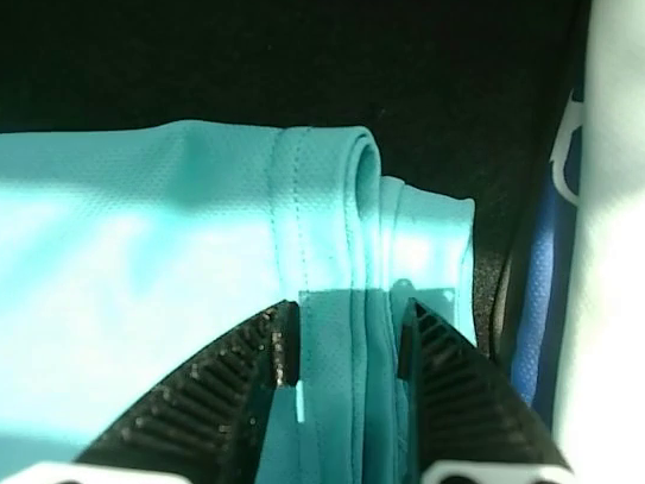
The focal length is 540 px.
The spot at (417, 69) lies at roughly 15.9 cm from the camera.
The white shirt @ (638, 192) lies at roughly 11.7 cm from the camera.
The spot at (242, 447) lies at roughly 9.6 cm from the camera.
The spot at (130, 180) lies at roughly 14.3 cm from the camera.
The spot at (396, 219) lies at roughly 14.4 cm from the camera.
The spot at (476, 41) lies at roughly 15.7 cm from the camera.
